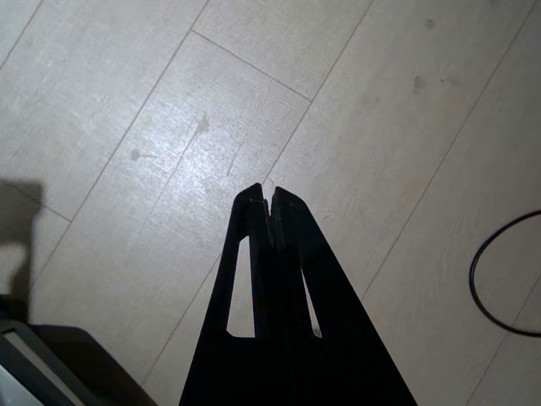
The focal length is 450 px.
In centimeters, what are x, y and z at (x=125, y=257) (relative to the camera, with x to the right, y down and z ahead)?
(-20.1, 7.6, 60.2)

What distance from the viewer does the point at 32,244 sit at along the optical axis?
1.938ft

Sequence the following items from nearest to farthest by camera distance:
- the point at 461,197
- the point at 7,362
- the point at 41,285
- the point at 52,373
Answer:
the point at 7,362, the point at 52,373, the point at 41,285, the point at 461,197

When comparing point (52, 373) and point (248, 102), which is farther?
point (248, 102)

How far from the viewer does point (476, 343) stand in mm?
640

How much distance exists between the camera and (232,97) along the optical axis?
0.627 meters

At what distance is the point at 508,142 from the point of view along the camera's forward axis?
66.0 centimetres

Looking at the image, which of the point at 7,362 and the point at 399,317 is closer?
the point at 7,362

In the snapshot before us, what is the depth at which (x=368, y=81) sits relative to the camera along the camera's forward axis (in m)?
0.646

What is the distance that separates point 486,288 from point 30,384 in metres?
0.582

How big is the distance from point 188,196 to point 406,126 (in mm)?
321

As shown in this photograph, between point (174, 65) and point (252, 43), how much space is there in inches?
4.47

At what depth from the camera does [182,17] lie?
0.626m

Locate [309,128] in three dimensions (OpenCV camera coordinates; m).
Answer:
(0.053, -0.103, 0.634)

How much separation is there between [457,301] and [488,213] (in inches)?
5.14

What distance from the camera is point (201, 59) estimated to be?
625mm

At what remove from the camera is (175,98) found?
24.38 inches

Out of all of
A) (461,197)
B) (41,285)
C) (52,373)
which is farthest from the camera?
(461,197)

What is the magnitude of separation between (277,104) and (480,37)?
0.304 metres

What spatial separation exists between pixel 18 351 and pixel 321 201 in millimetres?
411

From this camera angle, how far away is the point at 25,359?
37.3cm

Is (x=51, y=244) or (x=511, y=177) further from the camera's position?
(x=511, y=177)

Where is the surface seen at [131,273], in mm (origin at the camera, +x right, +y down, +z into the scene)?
(-192, 97, 602)
